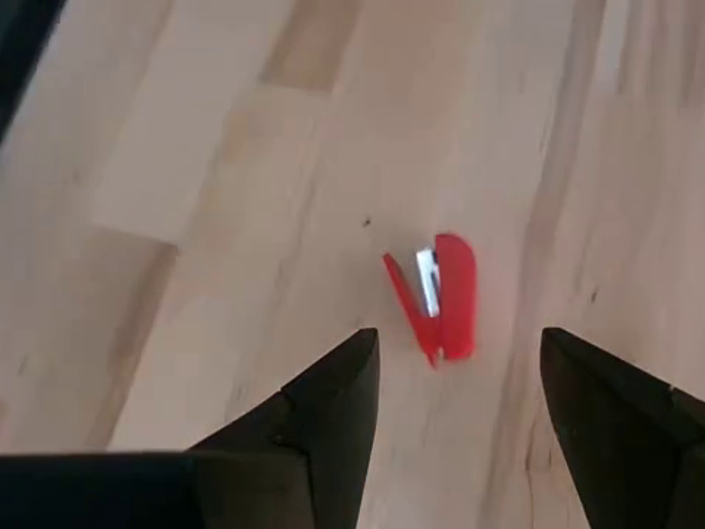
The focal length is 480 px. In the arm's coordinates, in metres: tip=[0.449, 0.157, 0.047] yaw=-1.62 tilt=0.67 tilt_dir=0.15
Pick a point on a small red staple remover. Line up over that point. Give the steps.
Small red staple remover: pixel (444, 328)
Spot straight below the gripper: (473, 364)
Gap right in the image: about -0.008 m
Gap up in the image: about 0.010 m
Image right, in the arm's axes = (cos(yaw), sin(yaw)) = (cos(-1.62), sin(-1.62)) = (-0.049, -0.999)
Image up, in the arm's axes = (-sin(yaw), cos(yaw)) = (0.999, -0.049)
Move = gap right * image right + gap up * image up = -0.008 * (-0.049, -0.999) + 0.010 * (0.999, -0.049) = (0.010, 0.008) m
Goal = tip + move = (0.449, 0.157) + (0.010, 0.008) = (0.459, 0.165) m
Distance to move = sqrt(0.010^2 + 0.008^2) = 0.013 m
Lined up to begin with (within 0.02 m)? 0.013 < 0.02, so yes
